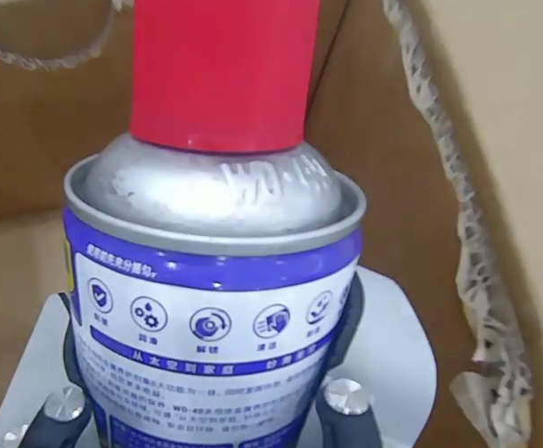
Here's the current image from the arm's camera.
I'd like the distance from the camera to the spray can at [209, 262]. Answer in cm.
6.6 centimeters
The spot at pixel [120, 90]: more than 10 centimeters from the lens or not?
Yes
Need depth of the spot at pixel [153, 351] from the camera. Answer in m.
0.071 meters
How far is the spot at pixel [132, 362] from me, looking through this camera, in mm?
73 millimeters
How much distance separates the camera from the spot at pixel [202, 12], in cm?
6.8 centimeters
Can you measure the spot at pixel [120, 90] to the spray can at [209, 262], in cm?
14.9 centimeters
